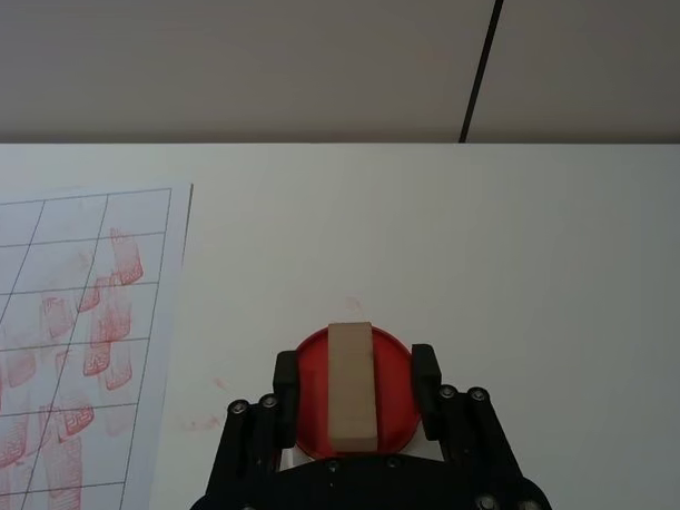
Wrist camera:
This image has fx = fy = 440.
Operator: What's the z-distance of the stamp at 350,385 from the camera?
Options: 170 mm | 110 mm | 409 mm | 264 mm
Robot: 170 mm
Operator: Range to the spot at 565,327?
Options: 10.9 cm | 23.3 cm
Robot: 23.3 cm
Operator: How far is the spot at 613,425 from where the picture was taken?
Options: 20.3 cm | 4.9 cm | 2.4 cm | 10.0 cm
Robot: 20.3 cm
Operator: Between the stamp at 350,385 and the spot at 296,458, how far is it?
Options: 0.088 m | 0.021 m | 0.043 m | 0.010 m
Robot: 0.043 m
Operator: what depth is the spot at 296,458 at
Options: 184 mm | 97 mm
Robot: 184 mm
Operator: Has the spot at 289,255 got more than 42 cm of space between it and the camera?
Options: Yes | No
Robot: No
